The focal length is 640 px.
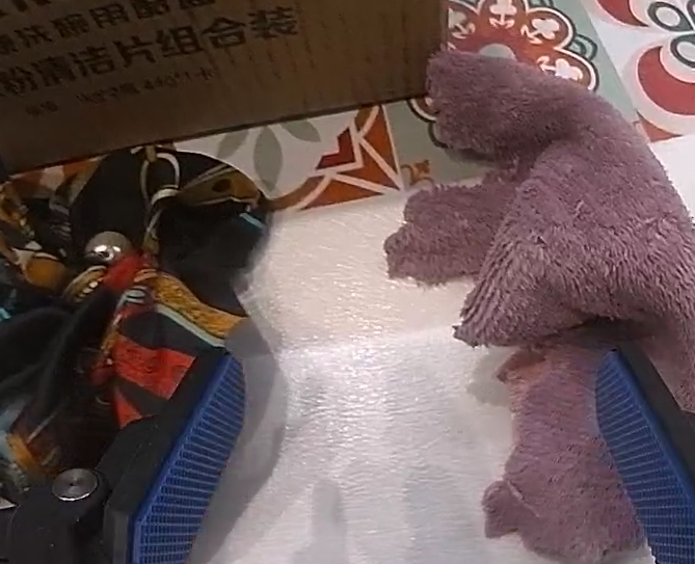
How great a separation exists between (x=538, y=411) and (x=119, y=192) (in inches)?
5.60

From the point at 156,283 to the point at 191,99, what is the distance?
0.257 feet

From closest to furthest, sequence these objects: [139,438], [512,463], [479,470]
[139,438], [512,463], [479,470]

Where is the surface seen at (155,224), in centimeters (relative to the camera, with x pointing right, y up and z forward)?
(-5.9, 1.6, 19.2)

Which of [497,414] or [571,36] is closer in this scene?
[497,414]

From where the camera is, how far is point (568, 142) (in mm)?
162

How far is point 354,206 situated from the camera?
8.63 inches

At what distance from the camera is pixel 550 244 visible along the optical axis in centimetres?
14.3

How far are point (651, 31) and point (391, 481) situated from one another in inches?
8.04

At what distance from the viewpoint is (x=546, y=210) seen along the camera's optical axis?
5.80 inches

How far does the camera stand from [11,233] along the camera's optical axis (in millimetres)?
167

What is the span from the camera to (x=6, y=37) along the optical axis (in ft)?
0.558

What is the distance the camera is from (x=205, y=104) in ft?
0.714

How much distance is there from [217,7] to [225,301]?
0.282 ft

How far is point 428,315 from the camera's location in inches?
7.94

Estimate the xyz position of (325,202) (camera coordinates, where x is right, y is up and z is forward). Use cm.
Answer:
(-0.8, 2.8, 22.2)

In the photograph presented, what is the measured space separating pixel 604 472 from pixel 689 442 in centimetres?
6.9

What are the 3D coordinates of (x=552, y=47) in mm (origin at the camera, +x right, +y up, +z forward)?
(81, 93, 234)

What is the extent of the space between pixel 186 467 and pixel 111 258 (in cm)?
11.4

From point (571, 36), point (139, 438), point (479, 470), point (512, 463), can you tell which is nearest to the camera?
point (139, 438)

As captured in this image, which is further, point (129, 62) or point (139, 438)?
point (129, 62)

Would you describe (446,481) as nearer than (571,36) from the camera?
Yes

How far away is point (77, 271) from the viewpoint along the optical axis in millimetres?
183
